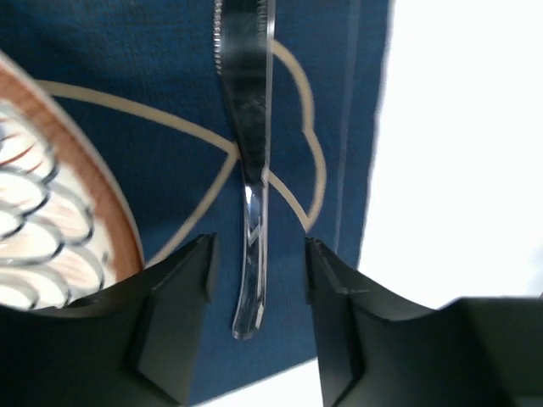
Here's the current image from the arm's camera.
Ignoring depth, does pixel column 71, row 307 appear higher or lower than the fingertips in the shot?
In the shot, pixel column 71, row 307 appears lower than the fingertips.
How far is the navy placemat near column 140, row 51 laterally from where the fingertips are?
Something like 1.6 inches left.
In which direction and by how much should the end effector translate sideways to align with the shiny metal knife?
Just about 0.2 inches left.
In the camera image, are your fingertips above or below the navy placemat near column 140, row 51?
In the camera image, the fingertips are below the navy placemat near column 140, row 51.
